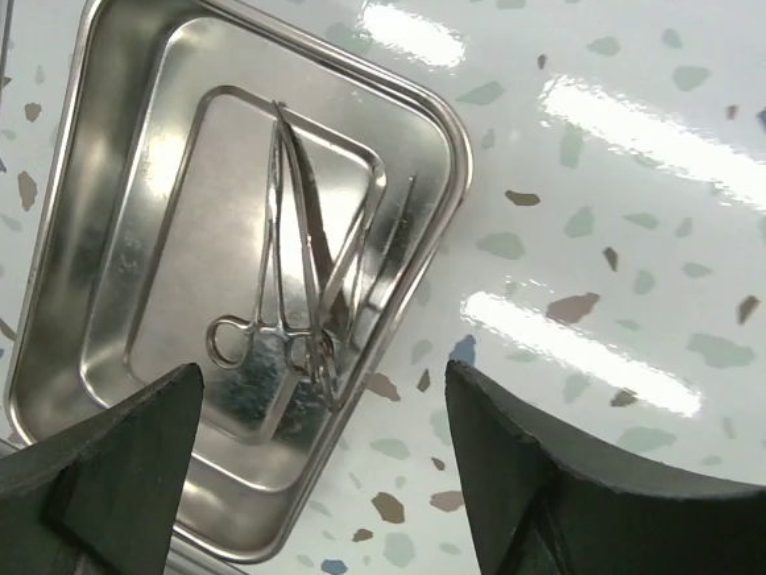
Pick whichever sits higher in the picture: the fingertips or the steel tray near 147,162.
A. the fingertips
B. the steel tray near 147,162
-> B. the steel tray near 147,162
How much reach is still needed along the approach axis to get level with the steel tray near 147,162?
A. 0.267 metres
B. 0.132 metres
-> B. 0.132 metres
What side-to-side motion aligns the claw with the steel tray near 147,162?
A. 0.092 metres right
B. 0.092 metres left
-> B. 0.092 metres left
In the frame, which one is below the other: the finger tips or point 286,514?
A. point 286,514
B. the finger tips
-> A. point 286,514
